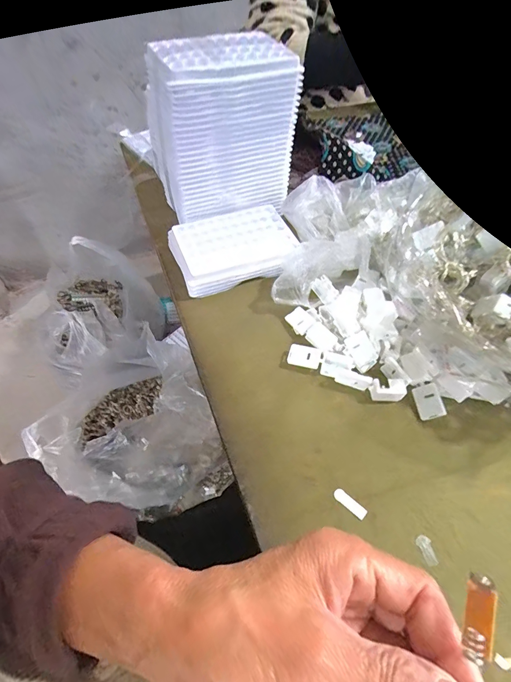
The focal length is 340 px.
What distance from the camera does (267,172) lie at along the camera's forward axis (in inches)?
14.75

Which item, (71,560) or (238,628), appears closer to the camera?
(238,628)

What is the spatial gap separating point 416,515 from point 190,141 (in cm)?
35.5

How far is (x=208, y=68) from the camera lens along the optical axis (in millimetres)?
278

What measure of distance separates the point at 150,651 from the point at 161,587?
0.023 m

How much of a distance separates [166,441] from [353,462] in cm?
55.5

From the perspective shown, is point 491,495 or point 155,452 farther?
point 155,452

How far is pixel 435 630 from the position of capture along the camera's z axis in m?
0.138

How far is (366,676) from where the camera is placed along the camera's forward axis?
0.401ft

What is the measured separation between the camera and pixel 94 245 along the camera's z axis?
88.4 cm

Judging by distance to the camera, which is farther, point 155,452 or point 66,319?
point 66,319

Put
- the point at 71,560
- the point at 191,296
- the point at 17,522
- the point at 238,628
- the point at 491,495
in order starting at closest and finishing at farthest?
the point at 238,628
the point at 71,560
the point at 17,522
the point at 491,495
the point at 191,296

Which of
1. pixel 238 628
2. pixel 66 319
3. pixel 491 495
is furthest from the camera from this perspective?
pixel 66 319

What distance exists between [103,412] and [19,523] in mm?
641

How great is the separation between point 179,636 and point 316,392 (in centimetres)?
18.9

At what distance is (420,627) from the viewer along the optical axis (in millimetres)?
142

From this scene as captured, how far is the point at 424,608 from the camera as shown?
0.143 metres

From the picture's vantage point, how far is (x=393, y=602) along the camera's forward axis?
5.82 inches

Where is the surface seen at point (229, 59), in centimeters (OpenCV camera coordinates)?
(-2.2, -23.7, 28.6)

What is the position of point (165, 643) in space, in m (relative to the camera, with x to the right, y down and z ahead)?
(-0.037, 0.126, 0.142)

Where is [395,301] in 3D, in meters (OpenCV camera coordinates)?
(0.125, -0.035, 0.303)

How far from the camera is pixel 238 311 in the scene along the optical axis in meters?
0.338

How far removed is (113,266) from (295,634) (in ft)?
3.401
